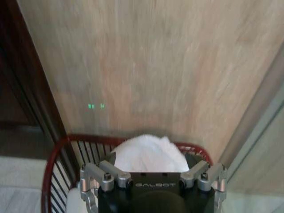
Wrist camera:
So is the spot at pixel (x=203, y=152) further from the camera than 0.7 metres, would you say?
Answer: No.
